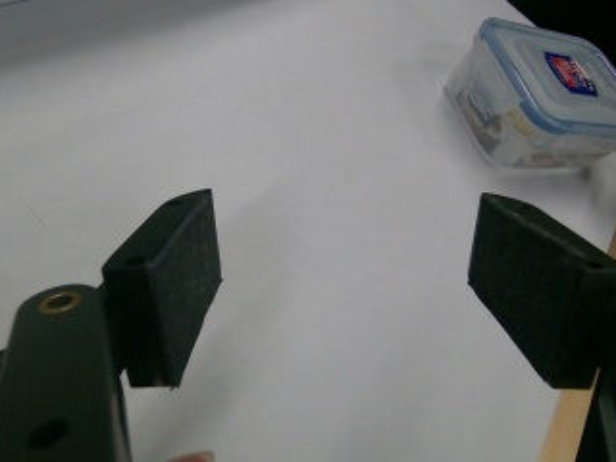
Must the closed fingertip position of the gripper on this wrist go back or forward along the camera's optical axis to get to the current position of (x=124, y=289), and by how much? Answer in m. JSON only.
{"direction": "back", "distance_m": 0.034}

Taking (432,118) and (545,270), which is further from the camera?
(432,118)

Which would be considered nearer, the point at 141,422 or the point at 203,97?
the point at 141,422

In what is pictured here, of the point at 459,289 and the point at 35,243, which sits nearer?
the point at 35,243

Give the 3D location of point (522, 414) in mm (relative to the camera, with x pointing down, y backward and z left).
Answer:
(84, -188, -98)

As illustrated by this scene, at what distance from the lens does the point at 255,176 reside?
0.201 meters

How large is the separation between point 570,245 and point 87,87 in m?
0.200

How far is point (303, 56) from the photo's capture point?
0.260 metres

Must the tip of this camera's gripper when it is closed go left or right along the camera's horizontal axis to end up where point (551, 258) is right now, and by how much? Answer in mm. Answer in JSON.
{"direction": "right", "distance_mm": 40}

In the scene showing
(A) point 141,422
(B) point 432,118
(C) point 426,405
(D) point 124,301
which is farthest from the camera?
(B) point 432,118

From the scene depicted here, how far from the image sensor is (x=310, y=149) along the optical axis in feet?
0.733

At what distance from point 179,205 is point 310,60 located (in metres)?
0.192

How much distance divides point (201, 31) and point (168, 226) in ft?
0.622

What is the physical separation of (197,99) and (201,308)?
0.146 metres

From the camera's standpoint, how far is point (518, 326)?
0.090 meters

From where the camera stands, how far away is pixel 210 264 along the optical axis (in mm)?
103

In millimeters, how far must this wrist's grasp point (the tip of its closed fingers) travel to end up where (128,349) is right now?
57

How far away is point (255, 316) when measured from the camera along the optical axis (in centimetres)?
16.6

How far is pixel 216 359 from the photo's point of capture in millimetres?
153

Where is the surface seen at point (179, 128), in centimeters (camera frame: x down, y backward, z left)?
(-4.9, -19.9, 6.1)

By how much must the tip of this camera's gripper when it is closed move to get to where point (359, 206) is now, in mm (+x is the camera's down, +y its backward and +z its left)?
(-8, -108, -19)

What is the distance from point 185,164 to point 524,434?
0.639 feet

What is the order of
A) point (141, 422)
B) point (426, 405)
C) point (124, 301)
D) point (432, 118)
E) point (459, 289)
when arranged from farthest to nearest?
point (432, 118) > point (459, 289) > point (426, 405) > point (141, 422) > point (124, 301)

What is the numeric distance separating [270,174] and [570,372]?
6.07 inches

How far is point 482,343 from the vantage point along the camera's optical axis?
200mm

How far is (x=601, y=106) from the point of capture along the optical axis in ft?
0.828

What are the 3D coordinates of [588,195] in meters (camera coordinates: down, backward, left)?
(-0.026, -0.298, -0.204)
